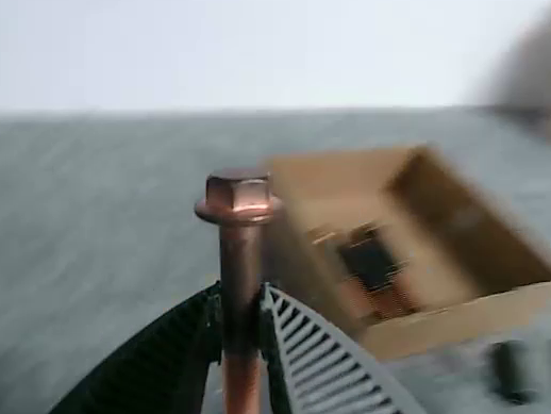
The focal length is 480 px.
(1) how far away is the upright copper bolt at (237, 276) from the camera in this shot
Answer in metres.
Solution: 0.116 metres
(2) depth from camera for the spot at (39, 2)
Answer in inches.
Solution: 15.3 inches
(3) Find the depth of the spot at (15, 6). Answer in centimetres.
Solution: 38.5 centimetres
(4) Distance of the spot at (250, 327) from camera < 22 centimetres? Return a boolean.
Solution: true
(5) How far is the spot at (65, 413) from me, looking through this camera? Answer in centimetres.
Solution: 8.2 centimetres
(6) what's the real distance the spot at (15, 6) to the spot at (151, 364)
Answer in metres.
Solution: 0.393 metres
